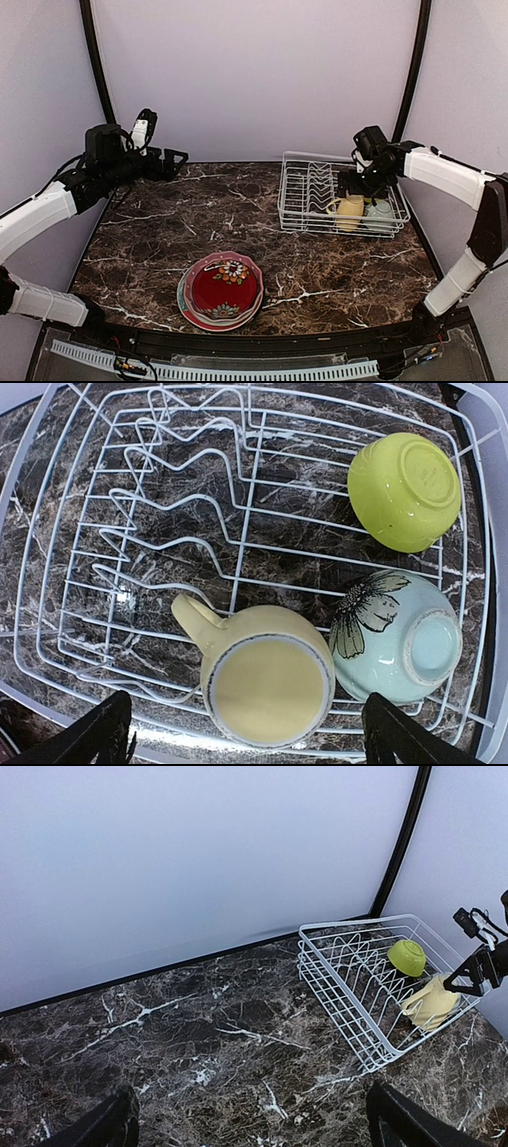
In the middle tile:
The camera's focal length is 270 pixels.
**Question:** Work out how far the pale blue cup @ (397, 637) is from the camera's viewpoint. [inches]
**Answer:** 6.2in

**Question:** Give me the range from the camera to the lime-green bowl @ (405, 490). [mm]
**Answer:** 177mm

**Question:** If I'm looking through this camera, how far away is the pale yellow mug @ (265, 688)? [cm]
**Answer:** 11.0cm

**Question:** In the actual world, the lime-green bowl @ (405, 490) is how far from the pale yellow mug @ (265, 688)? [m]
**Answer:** 0.173m

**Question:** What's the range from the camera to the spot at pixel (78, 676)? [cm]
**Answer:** 24.1cm

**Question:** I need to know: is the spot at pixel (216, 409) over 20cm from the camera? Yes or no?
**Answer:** Yes

